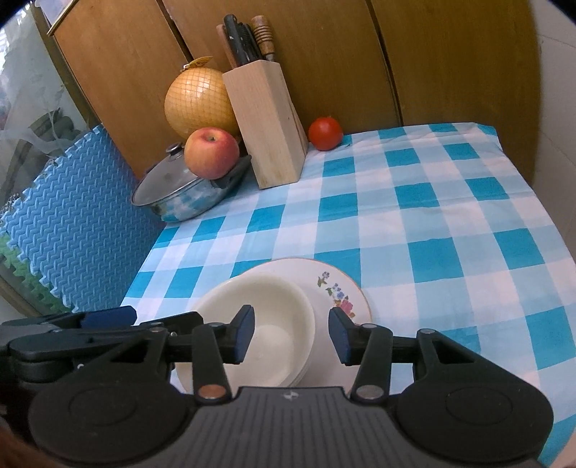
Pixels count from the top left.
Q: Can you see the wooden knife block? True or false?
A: true
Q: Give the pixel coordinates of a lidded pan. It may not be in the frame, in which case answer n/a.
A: 180,191
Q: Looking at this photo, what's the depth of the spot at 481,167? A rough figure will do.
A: 325 millimeters
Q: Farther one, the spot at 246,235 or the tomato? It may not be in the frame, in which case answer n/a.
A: the tomato
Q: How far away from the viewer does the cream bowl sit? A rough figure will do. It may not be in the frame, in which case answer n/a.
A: 223 millimeters
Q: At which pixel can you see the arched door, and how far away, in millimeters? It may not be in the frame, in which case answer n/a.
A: n/a
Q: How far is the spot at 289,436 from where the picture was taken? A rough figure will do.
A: 43 millimeters
